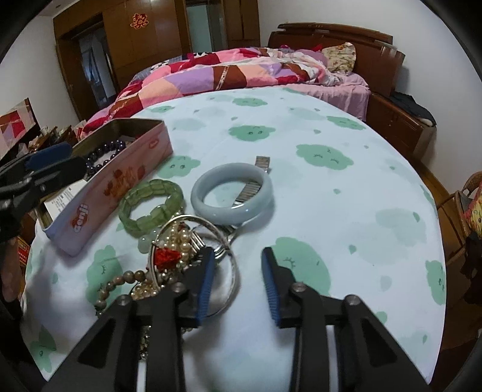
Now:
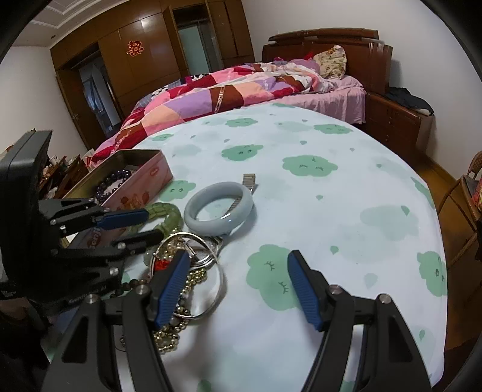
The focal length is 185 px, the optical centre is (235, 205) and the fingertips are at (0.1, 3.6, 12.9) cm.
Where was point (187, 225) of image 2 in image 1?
[194, 209]
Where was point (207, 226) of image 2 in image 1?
[221, 214]
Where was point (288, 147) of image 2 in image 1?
[301, 134]
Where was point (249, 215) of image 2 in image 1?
[268, 204]
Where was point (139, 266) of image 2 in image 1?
[132, 253]
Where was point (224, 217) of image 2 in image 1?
[240, 205]
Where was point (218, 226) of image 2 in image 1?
[234, 214]
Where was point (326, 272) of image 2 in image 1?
[345, 272]
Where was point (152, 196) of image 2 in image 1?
[149, 171]
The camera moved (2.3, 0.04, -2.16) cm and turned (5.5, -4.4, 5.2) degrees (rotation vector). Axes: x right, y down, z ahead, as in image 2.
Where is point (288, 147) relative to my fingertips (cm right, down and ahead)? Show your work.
Same point in image 1: (301, 134)
Lens distortion: too large to triangulate
Estimated depth ≈ 25.2 cm
Right of the camera ≈ 7.8 cm
Down from the camera ≈ -8.5 cm
Offset = (right, down, depth) − fingertips = (7.8, -8.5, 25.2) − (0.1, 3.6, 12.9) = (7.7, -12.1, 12.3) cm
Between the fingers? no
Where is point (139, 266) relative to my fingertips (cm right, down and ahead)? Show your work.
Same point in image 1: (132, 253)
Lens distortion: too large to triangulate
Estimated depth ≈ 16.3 cm
Right of the camera ≈ -9.7 cm
Down from the camera ≈ 6.1 cm
Offset = (right, down, depth) − fingertips = (-9.7, 6.1, 16.3) − (0.1, 3.6, 12.9) = (-9.8, 2.5, 3.4) cm
Between the fingers? no
